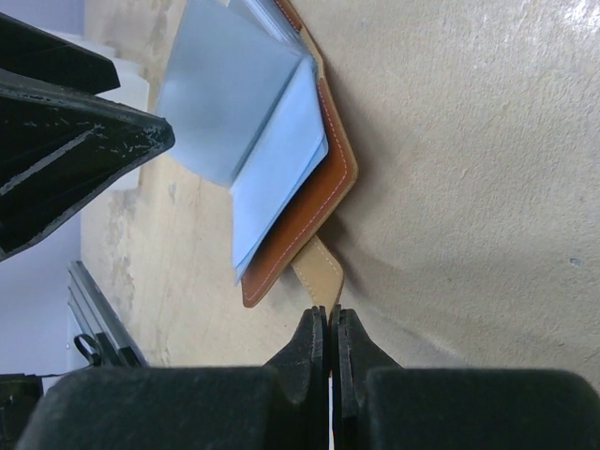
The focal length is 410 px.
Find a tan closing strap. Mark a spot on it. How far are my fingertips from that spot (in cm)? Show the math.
Where the fingertips would meet: at (333, 303), depth ≈ 14.8 cm
Tan closing strap: at (315, 264), depth ≈ 17.6 cm
Ahead = object depth - fingertip depth = 17.6 - 14.8 = 2.8 cm
Right of the fingertips ≈ -0.8 cm
Down from the fingertips ≈ -1.2 cm
Distance = sqrt(ahead^2 + right^2 + down^2) = sqrt(2.8^2 + (-0.8)^2 + (-1.2)^2) = 3.1 cm
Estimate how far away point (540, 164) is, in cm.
12.2
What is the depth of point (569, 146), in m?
0.12
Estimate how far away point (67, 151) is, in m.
0.15
